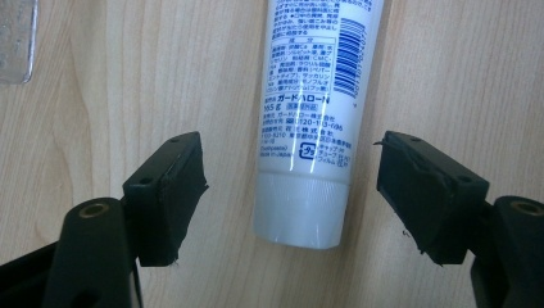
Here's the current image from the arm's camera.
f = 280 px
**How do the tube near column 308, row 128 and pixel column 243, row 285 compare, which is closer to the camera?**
The tube near column 308, row 128

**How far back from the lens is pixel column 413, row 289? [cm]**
13.3 cm

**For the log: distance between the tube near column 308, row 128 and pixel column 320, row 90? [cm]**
1.6 cm

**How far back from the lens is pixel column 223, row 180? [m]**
0.144 m

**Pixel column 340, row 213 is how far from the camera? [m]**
0.107 m

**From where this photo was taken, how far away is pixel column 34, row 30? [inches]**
6.2 in

